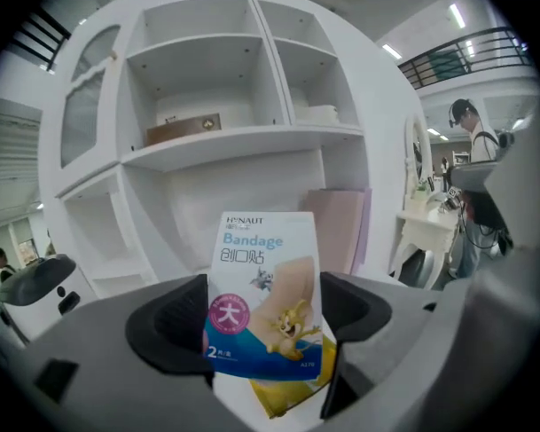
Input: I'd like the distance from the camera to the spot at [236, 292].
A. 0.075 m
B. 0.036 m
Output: A
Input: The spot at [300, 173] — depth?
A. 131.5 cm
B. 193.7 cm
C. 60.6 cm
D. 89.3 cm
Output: C
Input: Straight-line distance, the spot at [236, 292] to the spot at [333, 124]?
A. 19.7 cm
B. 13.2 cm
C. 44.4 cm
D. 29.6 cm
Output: C
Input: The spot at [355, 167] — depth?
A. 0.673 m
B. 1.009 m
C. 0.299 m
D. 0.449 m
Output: D
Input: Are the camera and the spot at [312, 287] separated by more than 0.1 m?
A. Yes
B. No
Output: B
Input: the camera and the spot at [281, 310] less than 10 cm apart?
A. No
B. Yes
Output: B
